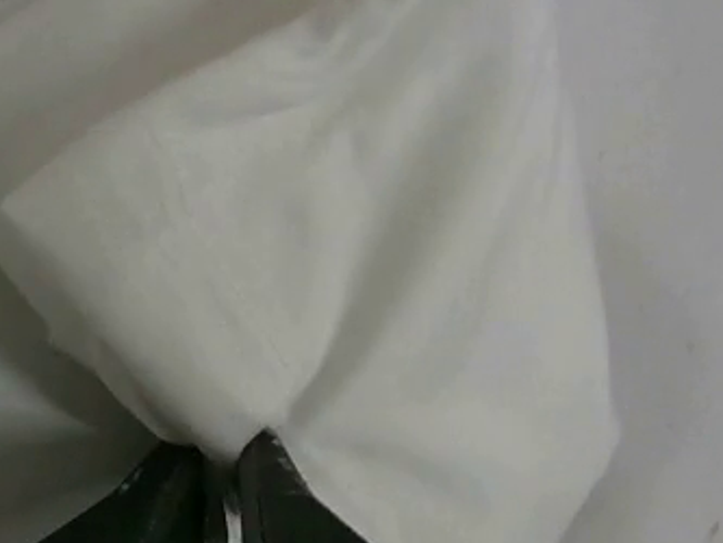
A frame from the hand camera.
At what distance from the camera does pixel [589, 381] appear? 24.2 cm
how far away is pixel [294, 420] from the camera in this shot 15.6 cm
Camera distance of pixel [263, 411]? 14.6 cm
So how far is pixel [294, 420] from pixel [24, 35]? 8.1 cm
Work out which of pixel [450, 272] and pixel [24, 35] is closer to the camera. pixel [24, 35]
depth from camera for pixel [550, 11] 20.1 cm
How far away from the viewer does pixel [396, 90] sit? 16.6 cm
